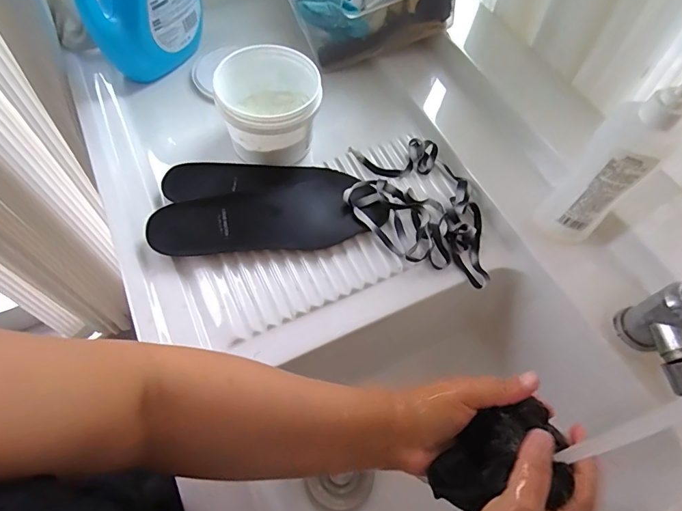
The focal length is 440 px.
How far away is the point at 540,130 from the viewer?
676mm

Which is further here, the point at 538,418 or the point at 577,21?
the point at 577,21

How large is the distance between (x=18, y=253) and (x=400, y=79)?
810 mm

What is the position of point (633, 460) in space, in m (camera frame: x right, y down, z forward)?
(0.292, 0.204, 0.447)

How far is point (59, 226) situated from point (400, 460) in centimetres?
82.0

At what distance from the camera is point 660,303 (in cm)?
43.1

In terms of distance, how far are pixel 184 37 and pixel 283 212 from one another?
0.339 metres

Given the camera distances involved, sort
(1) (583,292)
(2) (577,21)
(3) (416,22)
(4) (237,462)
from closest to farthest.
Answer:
1. (4) (237,462)
2. (1) (583,292)
3. (2) (577,21)
4. (3) (416,22)

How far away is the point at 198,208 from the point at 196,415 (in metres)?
0.258

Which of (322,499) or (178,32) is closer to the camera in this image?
(322,499)

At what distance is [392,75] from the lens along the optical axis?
0.696 meters

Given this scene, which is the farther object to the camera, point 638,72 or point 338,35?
point 338,35

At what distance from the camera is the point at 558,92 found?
636 mm

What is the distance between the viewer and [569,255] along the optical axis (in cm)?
52.2

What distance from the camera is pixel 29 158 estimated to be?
73.7cm

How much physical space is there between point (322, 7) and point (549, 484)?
0.578m

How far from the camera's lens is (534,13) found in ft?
2.008

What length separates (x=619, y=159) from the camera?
40.7 cm

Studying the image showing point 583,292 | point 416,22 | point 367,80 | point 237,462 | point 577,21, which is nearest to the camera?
point 237,462

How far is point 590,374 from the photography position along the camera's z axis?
493mm

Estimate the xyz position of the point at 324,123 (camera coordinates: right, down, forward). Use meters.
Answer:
(-0.029, -0.228, 0.754)

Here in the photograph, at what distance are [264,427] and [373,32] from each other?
558mm

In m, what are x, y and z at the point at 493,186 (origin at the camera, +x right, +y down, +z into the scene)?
(0.261, -0.120, 0.758)
